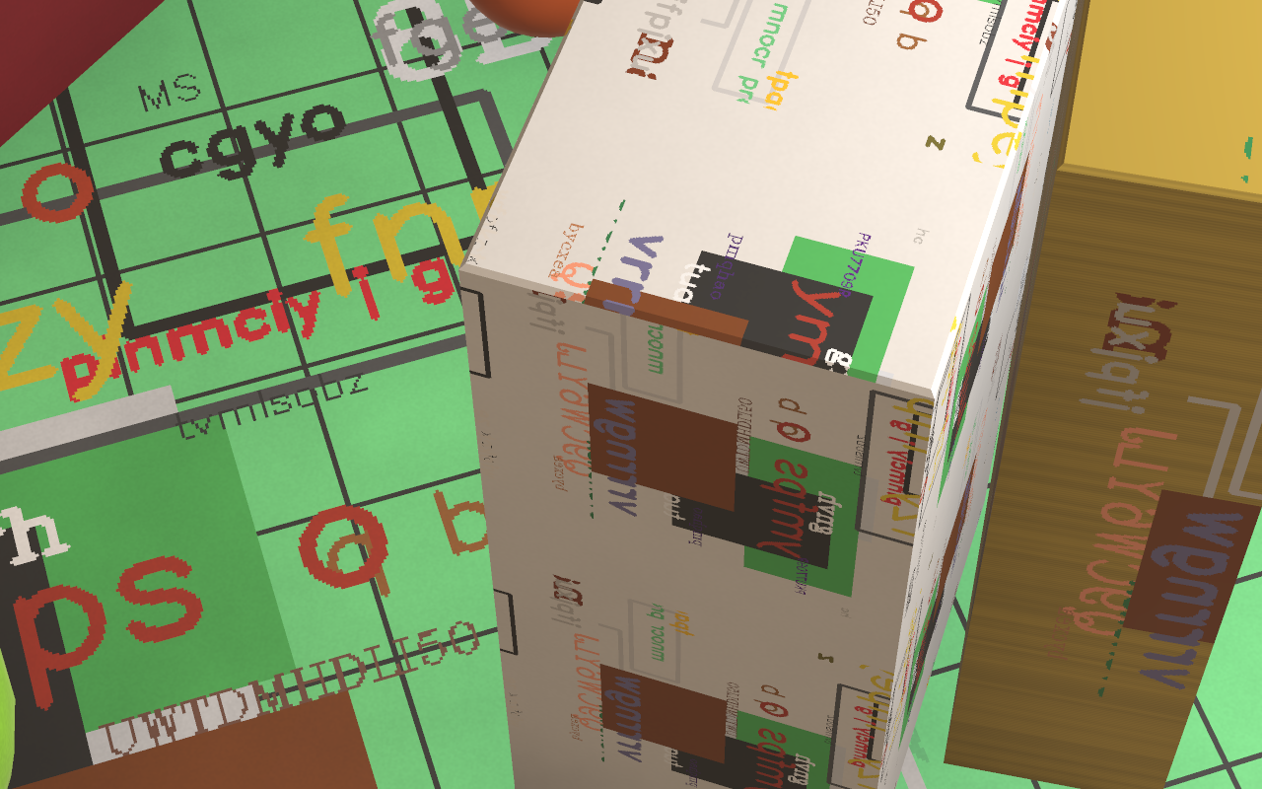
In this image, the depth of the spot at 410,135 is roughly 60 cm.
The Euclidean distance from the spot at 683,233 to the spot at 410,135 measures 23 cm.
From the spot at 619,472 to the spot at 639,151 it is 5 cm.
Taking depth into account, the spot at 7,706 and the spot at 834,273 are 19 cm apart.
